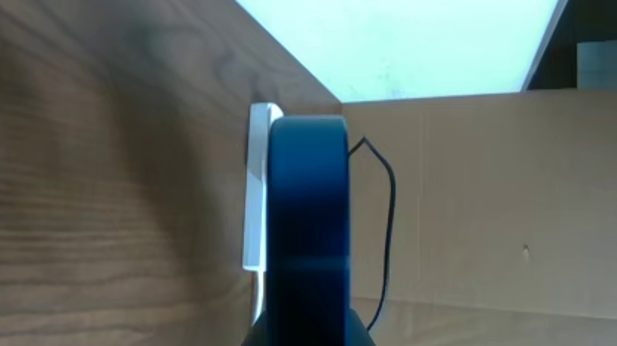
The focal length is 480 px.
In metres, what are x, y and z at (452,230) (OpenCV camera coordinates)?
(0.274, 0.110, 0.927)

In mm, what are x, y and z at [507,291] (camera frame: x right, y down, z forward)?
(361, 215, 882)

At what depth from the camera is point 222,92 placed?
531mm

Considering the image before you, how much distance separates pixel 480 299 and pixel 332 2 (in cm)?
61.7

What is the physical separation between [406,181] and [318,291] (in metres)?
0.923

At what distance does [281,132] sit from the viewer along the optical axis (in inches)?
2.88

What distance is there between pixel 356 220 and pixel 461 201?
210mm

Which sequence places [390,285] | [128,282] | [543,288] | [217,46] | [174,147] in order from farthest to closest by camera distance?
[390,285] → [543,288] → [217,46] → [174,147] → [128,282]

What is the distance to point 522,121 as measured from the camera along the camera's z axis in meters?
0.905

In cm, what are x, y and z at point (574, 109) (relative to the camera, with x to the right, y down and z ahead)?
(48.0, -11.6, 87.5)

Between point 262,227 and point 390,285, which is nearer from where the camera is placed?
point 262,227

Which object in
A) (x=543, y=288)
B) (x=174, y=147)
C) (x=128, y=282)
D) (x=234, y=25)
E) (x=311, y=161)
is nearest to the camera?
(x=311, y=161)

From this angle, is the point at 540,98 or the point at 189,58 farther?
the point at 540,98

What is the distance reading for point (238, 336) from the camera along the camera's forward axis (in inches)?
22.31

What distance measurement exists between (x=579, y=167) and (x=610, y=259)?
0.165 m

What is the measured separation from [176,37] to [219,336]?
313mm

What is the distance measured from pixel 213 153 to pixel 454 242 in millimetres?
580

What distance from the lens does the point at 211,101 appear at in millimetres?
508

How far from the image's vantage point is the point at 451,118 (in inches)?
37.62

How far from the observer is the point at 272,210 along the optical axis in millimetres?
70

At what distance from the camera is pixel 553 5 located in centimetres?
56.1

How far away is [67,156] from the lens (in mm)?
317

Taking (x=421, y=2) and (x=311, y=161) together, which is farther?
(x=421, y=2)
